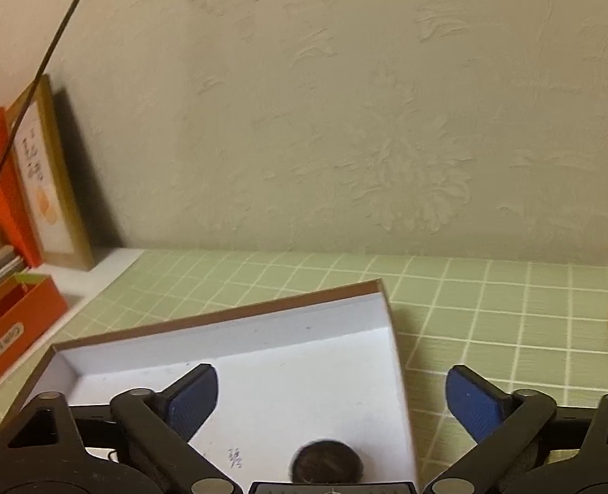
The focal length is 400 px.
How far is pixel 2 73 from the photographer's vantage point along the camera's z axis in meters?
0.680

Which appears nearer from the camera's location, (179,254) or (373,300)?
(373,300)

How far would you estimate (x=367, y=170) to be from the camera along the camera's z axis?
40.1 centimetres

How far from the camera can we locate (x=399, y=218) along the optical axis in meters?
0.409

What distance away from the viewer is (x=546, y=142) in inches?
11.66

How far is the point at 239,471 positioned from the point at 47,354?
9.68 inches

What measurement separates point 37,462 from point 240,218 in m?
0.476

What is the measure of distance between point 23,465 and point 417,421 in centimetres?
22.6

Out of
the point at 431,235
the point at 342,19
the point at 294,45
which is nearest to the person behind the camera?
the point at 342,19

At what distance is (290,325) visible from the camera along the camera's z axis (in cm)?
32.0

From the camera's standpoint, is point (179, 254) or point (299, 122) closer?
point (299, 122)

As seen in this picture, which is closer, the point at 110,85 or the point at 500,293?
the point at 500,293

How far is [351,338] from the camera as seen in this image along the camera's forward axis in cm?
31.5

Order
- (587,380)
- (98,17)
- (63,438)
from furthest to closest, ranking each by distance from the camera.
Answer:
(98,17)
(587,380)
(63,438)

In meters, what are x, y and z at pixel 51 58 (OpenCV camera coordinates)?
(-0.445, -0.334, 0.565)

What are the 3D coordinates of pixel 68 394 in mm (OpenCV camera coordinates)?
(-241, 144, 347)

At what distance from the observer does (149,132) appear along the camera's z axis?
53.0 centimetres

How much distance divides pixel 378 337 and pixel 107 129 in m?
0.518

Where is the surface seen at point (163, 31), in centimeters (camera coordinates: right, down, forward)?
(-17.4, -26.4, 43.1)

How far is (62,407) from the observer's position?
0.077 metres

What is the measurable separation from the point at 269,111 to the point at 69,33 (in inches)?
15.85

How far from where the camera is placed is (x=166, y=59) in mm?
451

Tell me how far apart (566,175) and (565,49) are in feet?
0.361
